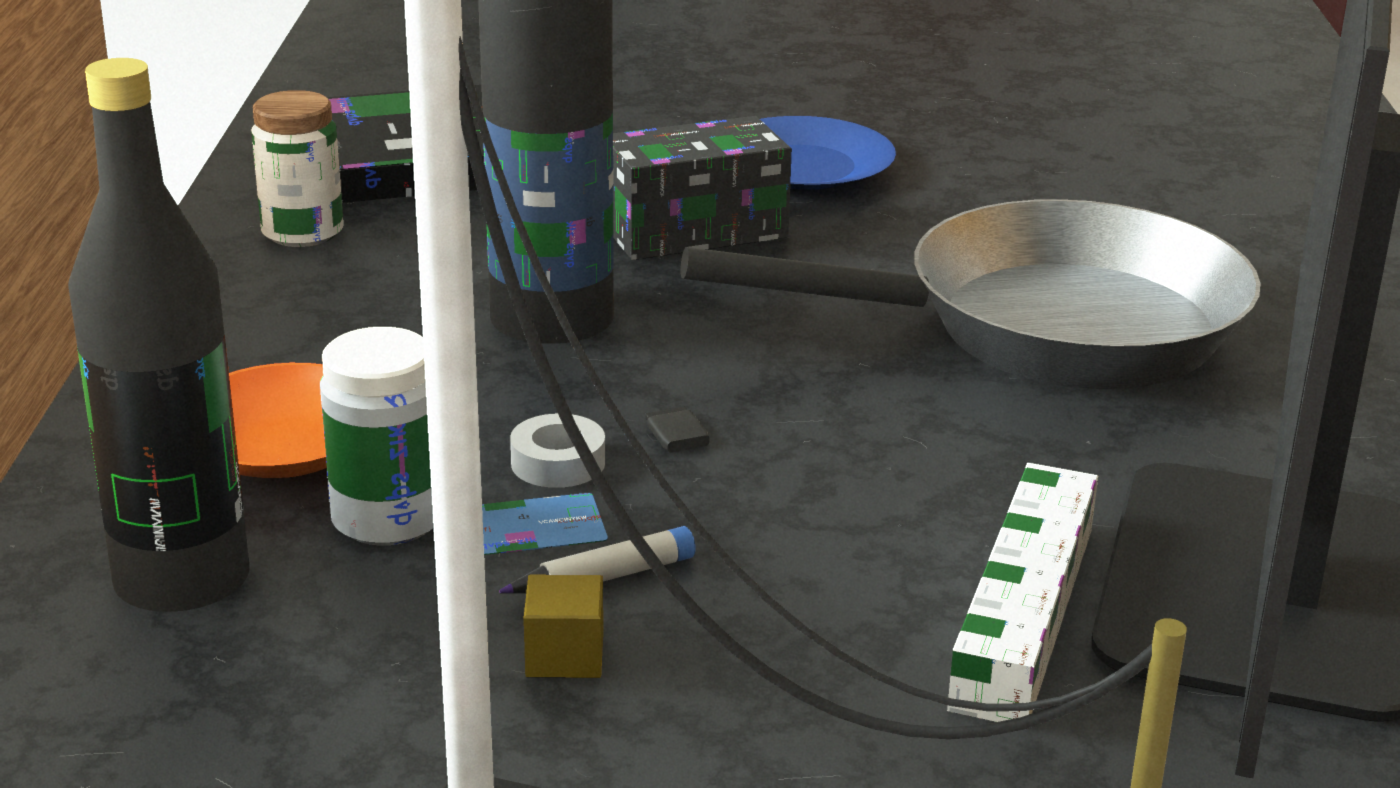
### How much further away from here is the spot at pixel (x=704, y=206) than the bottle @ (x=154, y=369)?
approximately 19.0 inches

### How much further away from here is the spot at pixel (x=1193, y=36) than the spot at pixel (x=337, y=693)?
approximately 37.4 inches

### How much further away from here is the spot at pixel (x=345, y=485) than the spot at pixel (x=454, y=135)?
approximately 15.2 inches

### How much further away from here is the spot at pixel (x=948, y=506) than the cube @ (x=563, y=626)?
approximately 6.8 inches

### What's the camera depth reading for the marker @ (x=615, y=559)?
approximately 45.0 inches

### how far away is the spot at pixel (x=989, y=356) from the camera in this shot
approximately 54.4 inches

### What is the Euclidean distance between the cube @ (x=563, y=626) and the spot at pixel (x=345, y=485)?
approximately 7.2 inches

